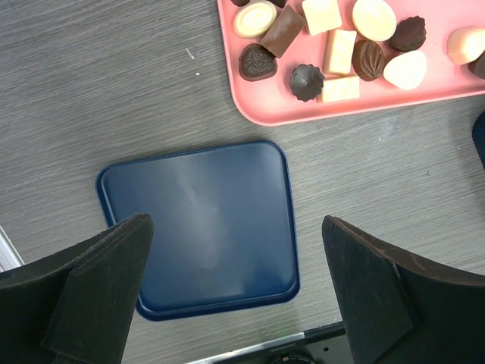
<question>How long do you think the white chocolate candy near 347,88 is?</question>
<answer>33mm.</answer>
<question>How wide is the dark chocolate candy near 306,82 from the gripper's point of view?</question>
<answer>28mm.</answer>
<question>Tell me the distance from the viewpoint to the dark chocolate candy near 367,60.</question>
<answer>251mm.</answer>
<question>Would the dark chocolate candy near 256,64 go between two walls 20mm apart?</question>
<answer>No.</answer>
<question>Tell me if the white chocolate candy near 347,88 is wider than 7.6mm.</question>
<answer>Yes.</answer>
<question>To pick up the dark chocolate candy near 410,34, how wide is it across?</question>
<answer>24mm.</answer>
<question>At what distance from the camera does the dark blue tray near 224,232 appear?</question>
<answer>315mm.</answer>
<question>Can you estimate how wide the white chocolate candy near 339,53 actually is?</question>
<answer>21mm.</answer>
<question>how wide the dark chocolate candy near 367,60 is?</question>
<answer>27mm.</answer>
